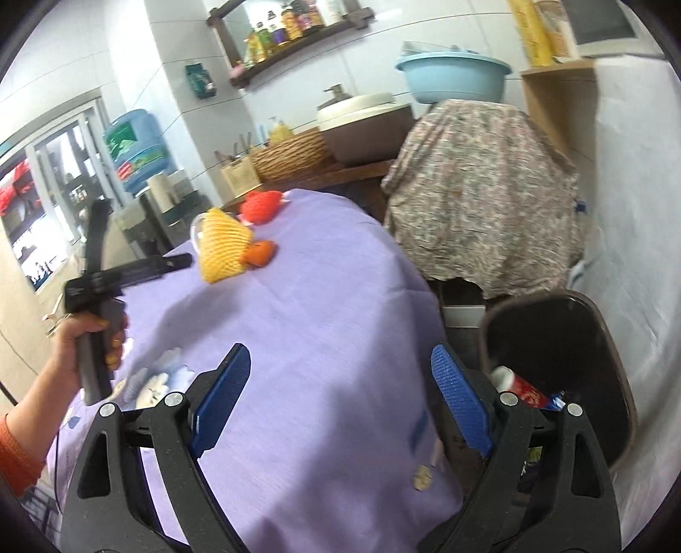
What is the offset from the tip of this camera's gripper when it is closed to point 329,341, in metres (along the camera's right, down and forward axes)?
(-0.010, 0.013, 0.062)

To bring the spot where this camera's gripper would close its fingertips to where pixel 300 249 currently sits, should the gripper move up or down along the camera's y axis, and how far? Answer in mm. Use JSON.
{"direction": "up", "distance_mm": 68}

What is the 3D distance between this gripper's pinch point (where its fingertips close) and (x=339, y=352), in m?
0.055

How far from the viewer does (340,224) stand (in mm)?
321

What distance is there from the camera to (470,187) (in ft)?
1.860

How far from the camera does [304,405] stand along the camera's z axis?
0.503 ft

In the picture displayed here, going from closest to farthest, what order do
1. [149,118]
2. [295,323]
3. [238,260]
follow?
[295,323], [238,260], [149,118]

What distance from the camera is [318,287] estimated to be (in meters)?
0.247

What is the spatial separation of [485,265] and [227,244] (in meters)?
0.642

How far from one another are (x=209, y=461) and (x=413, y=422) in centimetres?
15.8

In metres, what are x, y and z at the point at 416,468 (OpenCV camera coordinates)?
(0.059, 0.152, 0.159)

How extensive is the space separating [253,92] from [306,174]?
0.726 m

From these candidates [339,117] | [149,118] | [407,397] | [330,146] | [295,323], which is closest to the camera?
[407,397]

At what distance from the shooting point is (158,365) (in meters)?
0.238

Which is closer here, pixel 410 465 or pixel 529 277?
pixel 410 465

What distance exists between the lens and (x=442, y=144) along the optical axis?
530 millimetres

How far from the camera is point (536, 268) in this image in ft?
1.987

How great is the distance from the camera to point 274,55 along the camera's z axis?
0.802m

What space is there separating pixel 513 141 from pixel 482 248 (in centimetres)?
30.1

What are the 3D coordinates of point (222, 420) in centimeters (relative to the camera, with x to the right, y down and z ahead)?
(-4.2, 5.2, 7.6)

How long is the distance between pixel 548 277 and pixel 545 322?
0.392 m

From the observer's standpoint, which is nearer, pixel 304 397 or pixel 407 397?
pixel 304 397

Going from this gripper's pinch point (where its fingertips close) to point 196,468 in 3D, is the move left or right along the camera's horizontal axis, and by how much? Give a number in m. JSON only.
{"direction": "left", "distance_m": 0.037}

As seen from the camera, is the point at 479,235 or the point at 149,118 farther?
the point at 149,118

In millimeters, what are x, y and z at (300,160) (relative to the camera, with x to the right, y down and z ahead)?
(-130, -373, 779)

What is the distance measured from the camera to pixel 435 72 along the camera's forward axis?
0.479 meters

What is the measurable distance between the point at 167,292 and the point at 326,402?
392 mm
